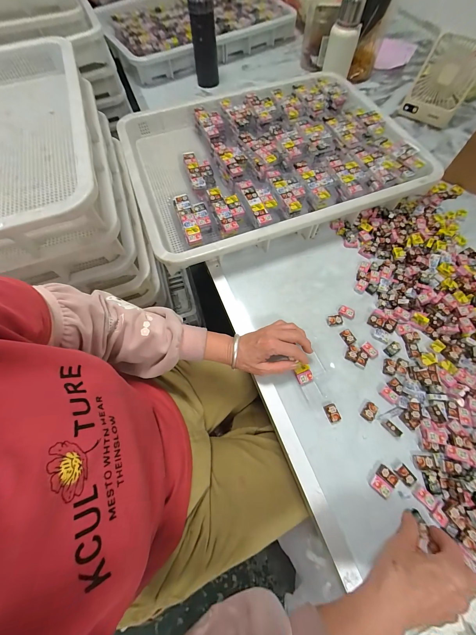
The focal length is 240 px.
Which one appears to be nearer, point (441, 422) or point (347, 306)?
point (441, 422)

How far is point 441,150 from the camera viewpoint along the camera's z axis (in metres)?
0.655

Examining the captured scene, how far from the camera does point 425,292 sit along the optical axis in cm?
44.2

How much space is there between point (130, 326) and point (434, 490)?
47.5 cm

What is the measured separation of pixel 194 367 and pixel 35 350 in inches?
11.99

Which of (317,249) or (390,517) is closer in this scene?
(390,517)

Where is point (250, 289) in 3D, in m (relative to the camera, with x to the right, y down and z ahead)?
(0.025, -0.055, 0.482)

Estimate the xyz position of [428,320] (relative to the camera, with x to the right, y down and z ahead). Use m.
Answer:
(0.331, 0.004, 0.423)

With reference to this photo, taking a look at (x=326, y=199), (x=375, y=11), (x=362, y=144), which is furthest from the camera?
(x=375, y=11)

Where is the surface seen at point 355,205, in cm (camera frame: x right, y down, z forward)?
(23.0, -21.8, 47.7)

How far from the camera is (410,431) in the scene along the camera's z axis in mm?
370

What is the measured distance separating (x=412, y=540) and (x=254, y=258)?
0.483 m

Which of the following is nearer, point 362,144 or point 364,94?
point 362,144

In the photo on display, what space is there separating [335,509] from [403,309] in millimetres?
339

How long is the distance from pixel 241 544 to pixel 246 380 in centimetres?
27.3

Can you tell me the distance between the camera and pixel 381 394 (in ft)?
1.293

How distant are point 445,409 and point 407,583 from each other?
0.235m

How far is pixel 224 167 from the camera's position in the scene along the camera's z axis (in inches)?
21.31

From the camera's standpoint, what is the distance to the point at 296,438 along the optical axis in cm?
37.2

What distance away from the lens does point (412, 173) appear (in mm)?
516

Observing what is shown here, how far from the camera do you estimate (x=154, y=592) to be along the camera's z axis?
0.328 metres

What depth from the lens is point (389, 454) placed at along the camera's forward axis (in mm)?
359

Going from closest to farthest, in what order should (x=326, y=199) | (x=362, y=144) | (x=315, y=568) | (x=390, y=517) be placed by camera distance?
(x=390, y=517), (x=315, y=568), (x=326, y=199), (x=362, y=144)
